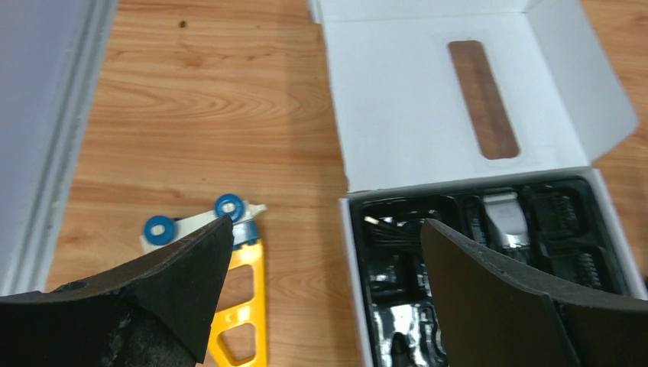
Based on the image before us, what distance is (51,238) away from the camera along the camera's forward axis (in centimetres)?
34.7

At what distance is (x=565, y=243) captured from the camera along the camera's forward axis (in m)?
0.326

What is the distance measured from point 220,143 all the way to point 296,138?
8.8 centimetres

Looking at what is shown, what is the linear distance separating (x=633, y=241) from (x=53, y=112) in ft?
2.387

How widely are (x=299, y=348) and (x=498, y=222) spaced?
236 mm

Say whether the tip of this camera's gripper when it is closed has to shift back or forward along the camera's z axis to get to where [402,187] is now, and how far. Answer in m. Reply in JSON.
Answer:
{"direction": "forward", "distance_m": 0.170}

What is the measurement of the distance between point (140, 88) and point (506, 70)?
42.6 cm

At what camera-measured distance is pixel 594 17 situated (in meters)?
0.474

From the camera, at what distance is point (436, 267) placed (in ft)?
0.424

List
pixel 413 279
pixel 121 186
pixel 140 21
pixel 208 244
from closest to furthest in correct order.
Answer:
pixel 208 244 → pixel 413 279 → pixel 121 186 → pixel 140 21

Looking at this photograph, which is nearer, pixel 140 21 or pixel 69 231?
pixel 69 231

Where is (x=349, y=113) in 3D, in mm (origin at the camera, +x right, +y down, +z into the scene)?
(20, -76, 342)

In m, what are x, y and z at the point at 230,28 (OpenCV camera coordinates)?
(-0.128, -0.204, 0.422)

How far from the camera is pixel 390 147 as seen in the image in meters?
0.331

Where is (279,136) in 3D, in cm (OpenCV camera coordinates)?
(-5.9, -5.9, 38.8)

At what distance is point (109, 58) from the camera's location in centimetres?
39.9

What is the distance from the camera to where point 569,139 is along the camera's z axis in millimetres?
348

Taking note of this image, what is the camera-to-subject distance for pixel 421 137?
33.7cm

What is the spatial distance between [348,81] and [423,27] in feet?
0.395

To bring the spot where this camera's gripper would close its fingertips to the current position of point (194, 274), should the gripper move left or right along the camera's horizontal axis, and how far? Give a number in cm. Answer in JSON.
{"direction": "left", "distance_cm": 4.2}

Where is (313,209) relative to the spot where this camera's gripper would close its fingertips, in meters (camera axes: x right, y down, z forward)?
(-0.017, 0.007, 0.219)

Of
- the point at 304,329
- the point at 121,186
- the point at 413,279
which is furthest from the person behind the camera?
the point at 121,186

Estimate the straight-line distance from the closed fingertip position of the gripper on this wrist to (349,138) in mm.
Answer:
196

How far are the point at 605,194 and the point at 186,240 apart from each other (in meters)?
0.396

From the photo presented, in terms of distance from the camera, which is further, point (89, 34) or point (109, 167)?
point (89, 34)

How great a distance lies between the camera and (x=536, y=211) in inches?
13.25

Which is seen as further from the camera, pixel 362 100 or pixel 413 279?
pixel 362 100
